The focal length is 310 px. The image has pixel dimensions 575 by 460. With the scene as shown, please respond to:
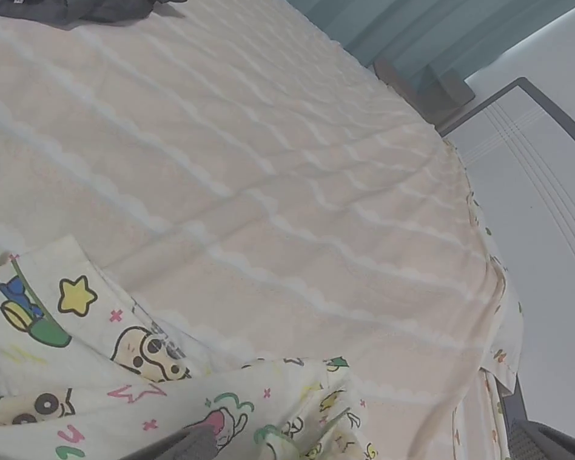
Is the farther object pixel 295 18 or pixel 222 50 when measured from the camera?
pixel 295 18

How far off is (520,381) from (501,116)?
3.024 ft

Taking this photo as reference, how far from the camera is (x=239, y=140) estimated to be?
382 mm

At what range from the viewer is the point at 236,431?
0.173m

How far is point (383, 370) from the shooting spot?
29.7 centimetres

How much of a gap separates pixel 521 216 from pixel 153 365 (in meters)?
0.856

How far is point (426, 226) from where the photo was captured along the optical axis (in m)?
0.416

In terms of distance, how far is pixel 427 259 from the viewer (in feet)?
1.263

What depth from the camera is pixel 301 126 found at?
0.492 m

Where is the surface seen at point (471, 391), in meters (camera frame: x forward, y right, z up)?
(0.421, 0.301, -0.269)

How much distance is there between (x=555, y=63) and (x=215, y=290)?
1.402 m

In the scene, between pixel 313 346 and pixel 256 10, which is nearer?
pixel 313 346

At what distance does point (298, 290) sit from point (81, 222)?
0.193 meters

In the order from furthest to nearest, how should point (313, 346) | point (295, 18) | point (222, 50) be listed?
point (295, 18)
point (222, 50)
point (313, 346)

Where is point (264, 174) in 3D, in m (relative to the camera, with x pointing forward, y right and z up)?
(0.373, -0.028, 0.065)

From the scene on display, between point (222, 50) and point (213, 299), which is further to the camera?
point (222, 50)

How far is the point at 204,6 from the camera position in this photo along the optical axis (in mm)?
548

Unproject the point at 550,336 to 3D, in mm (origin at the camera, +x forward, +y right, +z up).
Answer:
(469, 527, -206)

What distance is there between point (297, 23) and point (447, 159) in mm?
610

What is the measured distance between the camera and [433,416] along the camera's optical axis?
0.981 feet

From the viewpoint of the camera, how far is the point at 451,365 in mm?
336

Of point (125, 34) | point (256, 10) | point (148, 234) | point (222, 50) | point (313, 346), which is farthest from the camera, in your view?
point (256, 10)

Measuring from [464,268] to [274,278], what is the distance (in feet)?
0.919
